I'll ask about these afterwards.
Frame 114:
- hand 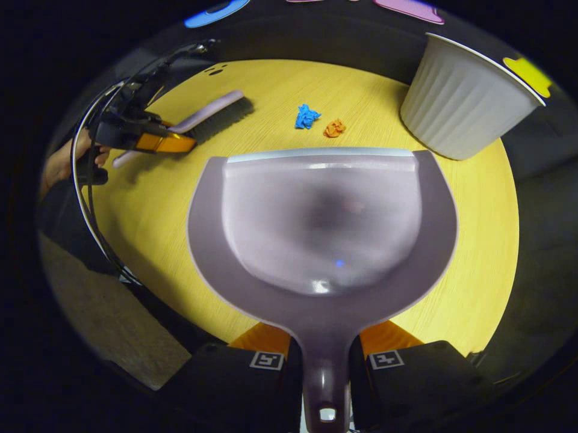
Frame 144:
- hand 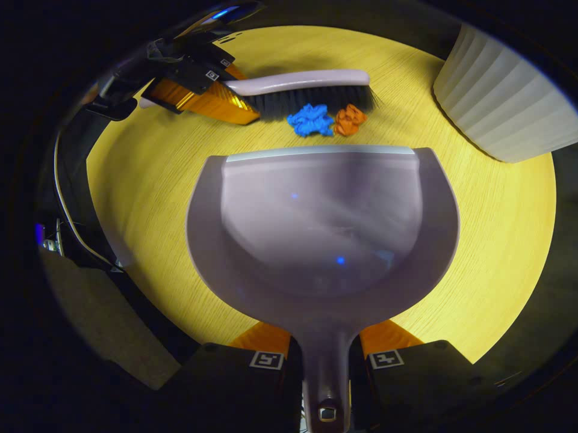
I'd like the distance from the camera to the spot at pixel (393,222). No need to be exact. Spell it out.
Fifteen centimetres
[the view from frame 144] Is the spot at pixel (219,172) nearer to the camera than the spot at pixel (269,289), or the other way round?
The spot at pixel (269,289)
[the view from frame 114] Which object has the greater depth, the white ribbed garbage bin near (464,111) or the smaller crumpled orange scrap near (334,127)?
The smaller crumpled orange scrap
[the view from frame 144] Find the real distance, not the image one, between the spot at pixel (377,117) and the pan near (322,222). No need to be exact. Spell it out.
Fourteen centimetres
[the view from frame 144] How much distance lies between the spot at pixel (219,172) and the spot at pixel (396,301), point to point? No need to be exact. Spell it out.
Twenty centimetres
